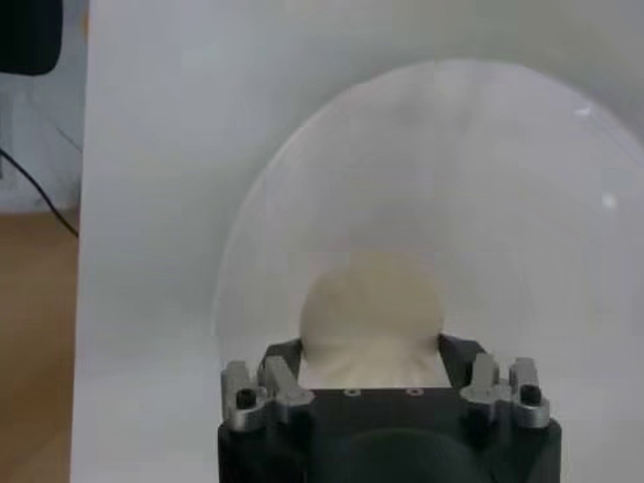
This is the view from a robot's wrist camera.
camera range to the spot at 188,146: 261 millimeters
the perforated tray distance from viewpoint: Perforated tray not visible
the spot at 593,126 → the spot at 392,166 length: 128 millimeters
bun pixel: 370,315
tape (x, y): Not visible
